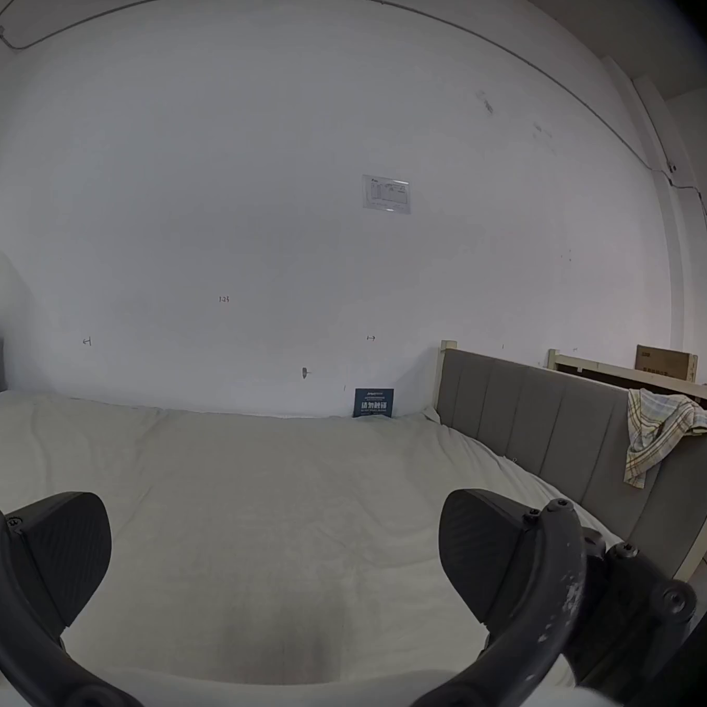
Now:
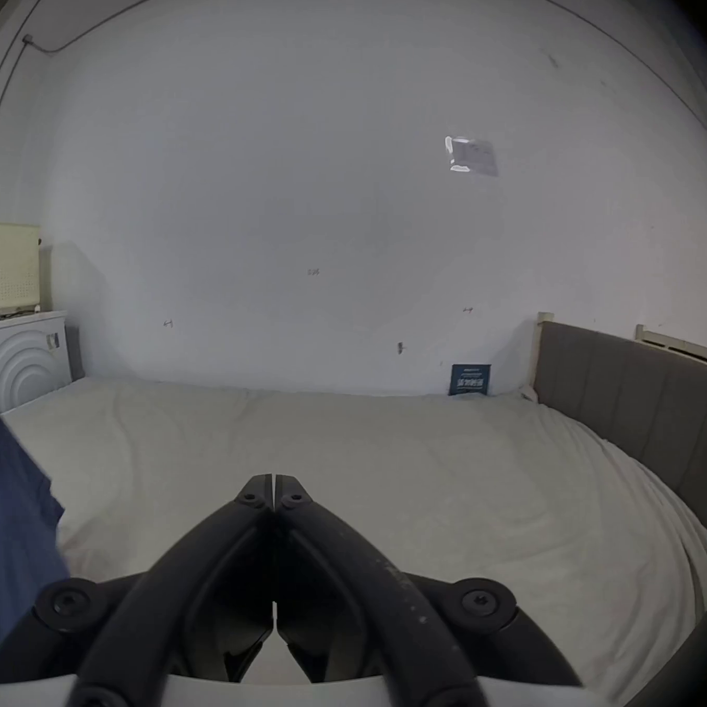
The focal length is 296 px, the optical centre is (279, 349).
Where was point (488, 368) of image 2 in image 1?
[391, 392]
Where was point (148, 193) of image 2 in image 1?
[78, 210]
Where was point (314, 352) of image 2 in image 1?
[223, 375]
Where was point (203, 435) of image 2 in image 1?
[112, 451]
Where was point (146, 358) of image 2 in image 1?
[65, 375]
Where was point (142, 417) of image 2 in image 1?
[57, 432]
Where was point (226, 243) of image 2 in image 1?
[145, 266]
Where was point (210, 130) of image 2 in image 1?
[143, 154]
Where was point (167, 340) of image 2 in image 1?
[85, 358]
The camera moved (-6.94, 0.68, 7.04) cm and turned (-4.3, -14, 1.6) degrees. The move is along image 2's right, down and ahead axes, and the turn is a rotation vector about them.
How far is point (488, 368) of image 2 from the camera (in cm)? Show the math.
Match in image 1: (391, 392)
Lens distortion: too large to triangulate
Depth by eye ≈ 100.4 cm
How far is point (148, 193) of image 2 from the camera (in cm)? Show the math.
Match in image 1: (78, 210)
Lens distortion: too large to triangulate
Depth by eye ≈ 116.8 cm
